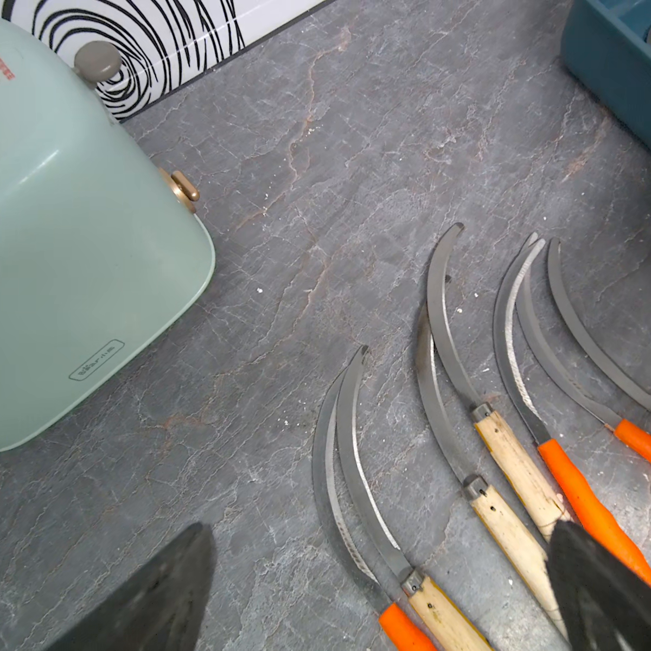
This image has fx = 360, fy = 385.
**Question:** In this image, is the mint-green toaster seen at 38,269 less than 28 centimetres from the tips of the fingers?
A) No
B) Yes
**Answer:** B)

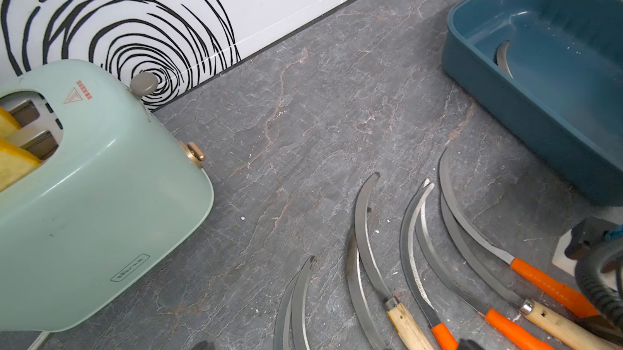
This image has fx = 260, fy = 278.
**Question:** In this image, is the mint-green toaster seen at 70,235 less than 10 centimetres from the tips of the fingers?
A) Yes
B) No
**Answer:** B)

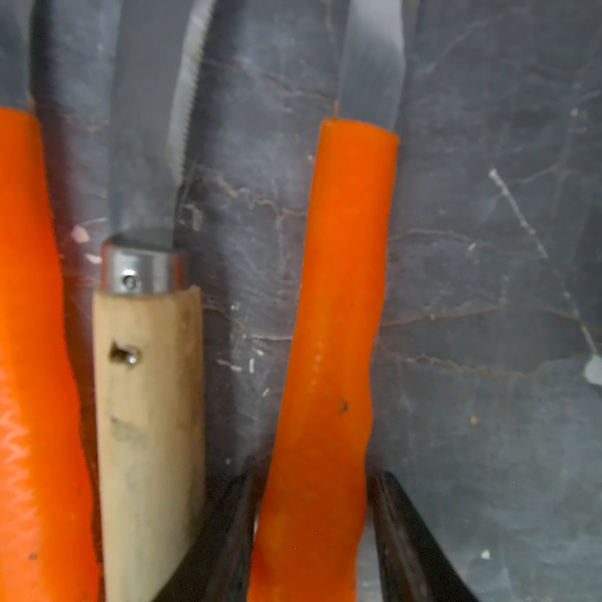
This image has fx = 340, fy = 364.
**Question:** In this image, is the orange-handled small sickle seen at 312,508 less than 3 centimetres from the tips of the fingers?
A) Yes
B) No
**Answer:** A)

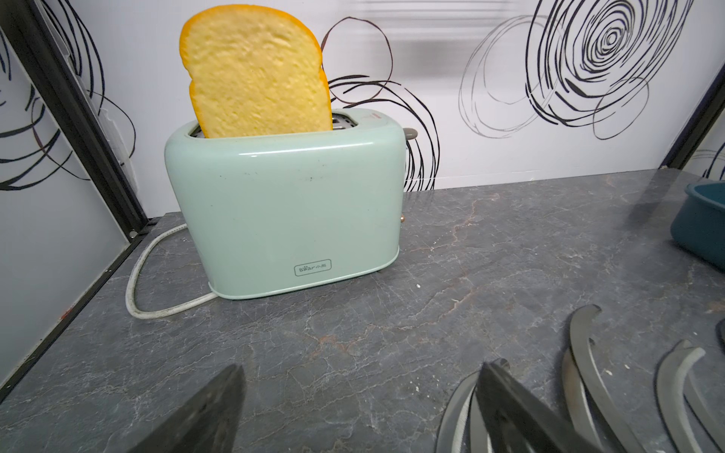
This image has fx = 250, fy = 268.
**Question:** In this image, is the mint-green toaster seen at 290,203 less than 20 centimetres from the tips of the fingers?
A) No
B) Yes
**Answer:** B)

